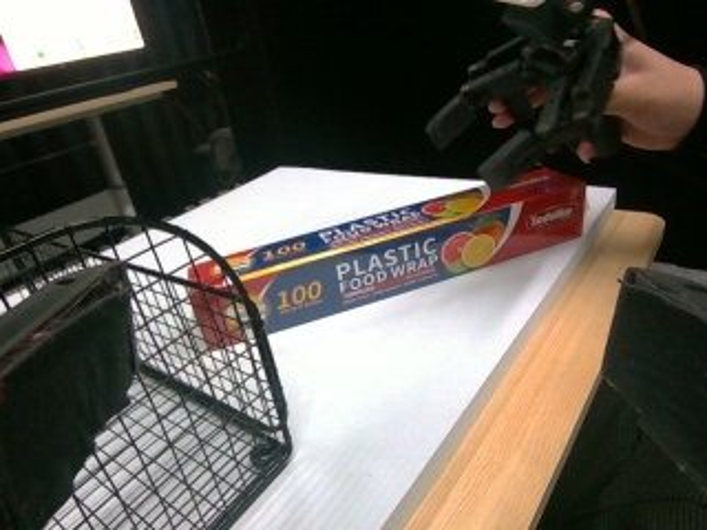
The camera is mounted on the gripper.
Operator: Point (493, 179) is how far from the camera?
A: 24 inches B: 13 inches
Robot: B: 13 inches
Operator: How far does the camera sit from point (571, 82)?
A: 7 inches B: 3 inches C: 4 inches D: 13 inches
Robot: D: 13 inches
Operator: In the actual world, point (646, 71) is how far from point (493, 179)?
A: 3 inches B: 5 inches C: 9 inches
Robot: B: 5 inches
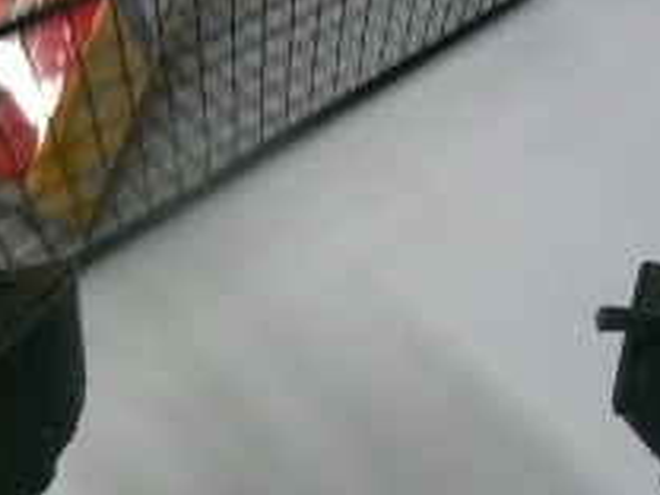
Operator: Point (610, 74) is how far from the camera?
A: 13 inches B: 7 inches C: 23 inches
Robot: A: 13 inches
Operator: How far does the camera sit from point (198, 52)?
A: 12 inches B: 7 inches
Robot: A: 12 inches
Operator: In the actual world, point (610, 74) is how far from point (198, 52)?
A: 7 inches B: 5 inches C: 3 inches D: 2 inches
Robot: A: 7 inches
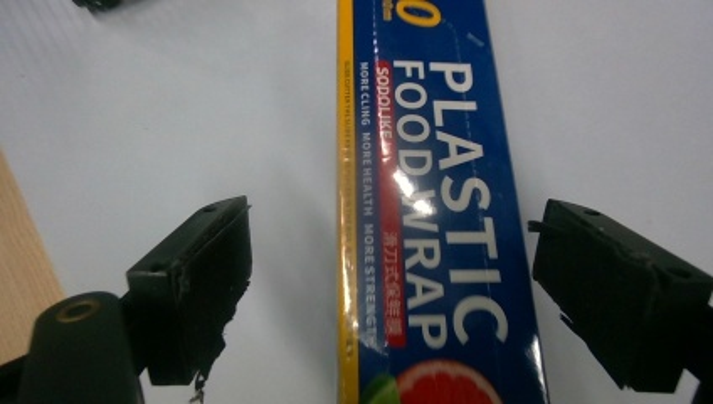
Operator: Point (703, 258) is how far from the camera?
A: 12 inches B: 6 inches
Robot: B: 6 inches
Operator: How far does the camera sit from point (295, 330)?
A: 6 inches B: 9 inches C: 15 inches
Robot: A: 6 inches
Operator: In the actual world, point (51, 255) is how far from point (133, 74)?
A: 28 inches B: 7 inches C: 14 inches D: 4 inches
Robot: D: 4 inches
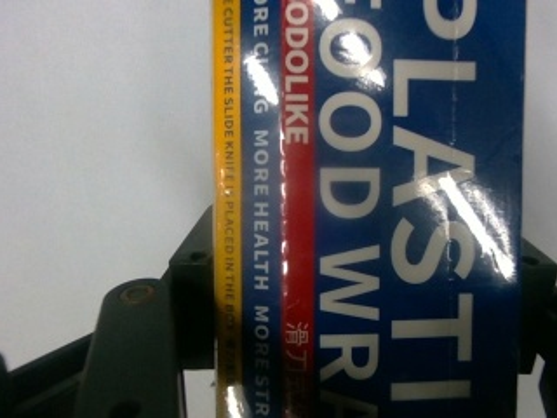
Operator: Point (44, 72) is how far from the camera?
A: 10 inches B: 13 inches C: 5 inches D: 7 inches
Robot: C: 5 inches
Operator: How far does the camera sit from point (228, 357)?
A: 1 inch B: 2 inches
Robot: B: 2 inches
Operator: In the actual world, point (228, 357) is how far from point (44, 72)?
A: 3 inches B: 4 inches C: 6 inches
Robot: B: 4 inches
